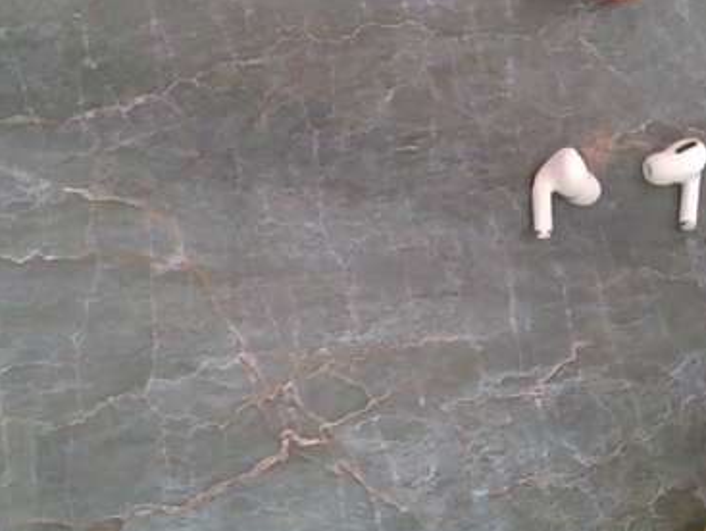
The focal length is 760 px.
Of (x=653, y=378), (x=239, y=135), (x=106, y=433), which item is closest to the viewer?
(x=106, y=433)

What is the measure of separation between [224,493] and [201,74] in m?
0.134

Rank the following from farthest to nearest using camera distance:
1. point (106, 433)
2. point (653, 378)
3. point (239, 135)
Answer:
point (653, 378)
point (239, 135)
point (106, 433)

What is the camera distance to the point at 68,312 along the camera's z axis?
22.9 cm

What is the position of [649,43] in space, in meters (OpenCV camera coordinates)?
(0.116, -0.087, 0.292)

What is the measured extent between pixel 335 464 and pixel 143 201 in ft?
0.340

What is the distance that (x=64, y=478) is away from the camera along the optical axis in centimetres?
22.3

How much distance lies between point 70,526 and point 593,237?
0.651ft

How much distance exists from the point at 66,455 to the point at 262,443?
0.190 ft

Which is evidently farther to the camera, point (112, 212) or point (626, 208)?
point (626, 208)

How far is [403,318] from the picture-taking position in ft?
0.835

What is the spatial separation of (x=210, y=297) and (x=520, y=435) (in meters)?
0.114

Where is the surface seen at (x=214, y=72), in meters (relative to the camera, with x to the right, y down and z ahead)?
(-0.046, -0.064, 0.249)

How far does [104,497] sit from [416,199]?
0.449ft

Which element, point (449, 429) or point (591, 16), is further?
point (591, 16)

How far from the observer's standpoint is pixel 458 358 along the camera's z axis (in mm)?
257

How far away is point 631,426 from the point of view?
270 millimetres

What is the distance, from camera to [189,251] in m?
0.240

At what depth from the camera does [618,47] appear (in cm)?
28.9

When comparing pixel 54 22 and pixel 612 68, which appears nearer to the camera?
pixel 54 22

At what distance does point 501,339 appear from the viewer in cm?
26.2

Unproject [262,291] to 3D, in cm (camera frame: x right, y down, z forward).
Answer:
(-2.9, 0.8, 24.4)

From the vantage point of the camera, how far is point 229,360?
239 millimetres
